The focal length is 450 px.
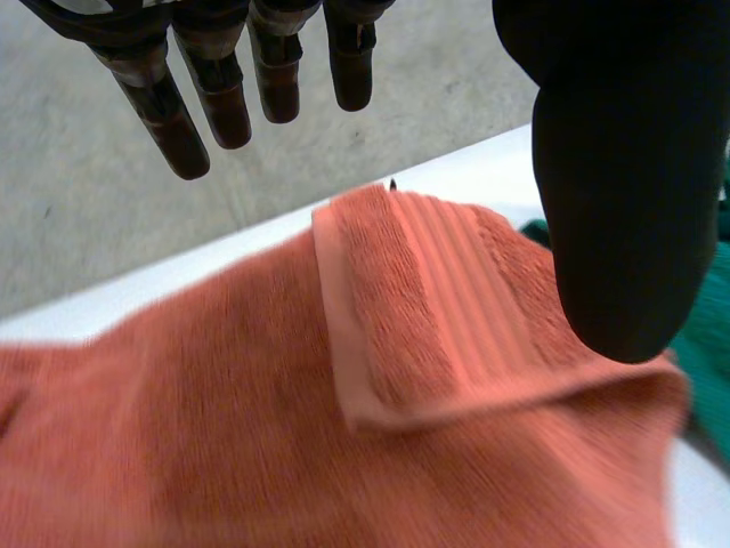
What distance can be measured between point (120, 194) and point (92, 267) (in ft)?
0.315

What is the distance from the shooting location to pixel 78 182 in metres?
0.518

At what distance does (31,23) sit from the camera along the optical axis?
467mm

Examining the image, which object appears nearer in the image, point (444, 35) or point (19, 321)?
point (19, 321)

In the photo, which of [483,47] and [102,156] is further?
[483,47]

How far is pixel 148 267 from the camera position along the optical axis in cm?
57.0

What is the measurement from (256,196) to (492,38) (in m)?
0.517

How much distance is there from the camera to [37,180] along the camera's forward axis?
19.60 inches

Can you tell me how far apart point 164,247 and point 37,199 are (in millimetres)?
145

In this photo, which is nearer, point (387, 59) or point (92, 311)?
point (92, 311)

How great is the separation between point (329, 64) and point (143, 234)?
35.2 centimetres

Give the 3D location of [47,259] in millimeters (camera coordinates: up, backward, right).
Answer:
(21, -519, -373)

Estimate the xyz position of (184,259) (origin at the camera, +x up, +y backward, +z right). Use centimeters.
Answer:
(2.3, -57.4, -23.4)

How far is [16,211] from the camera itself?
0.495 meters

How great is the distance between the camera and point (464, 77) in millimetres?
778

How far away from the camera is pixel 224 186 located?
607 millimetres

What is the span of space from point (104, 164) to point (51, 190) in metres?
0.062

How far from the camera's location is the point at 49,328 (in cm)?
46.8

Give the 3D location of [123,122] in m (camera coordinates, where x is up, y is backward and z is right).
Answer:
(0.185, -0.529, -0.289)

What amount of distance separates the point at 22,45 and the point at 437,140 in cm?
57.6

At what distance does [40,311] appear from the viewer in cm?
51.3
